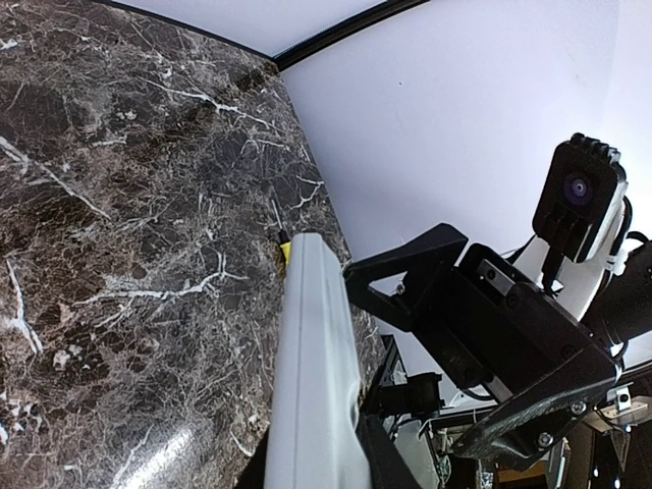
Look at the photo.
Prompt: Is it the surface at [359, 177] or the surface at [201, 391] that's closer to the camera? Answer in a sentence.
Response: Between the surface at [201, 391] and the surface at [359, 177], the nearer to the camera turns out to be the surface at [201, 391].

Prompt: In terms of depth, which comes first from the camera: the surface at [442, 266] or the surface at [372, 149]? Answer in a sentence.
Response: The surface at [442, 266] and the surface at [372, 149] differ in depth, and the closer of them is the surface at [442, 266].

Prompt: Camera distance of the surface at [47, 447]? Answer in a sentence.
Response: From the lens, the surface at [47, 447] is about 166 mm away.

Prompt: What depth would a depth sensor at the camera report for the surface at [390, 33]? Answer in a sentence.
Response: From the viewpoint of this photo, the surface at [390, 33] is 676 mm away.

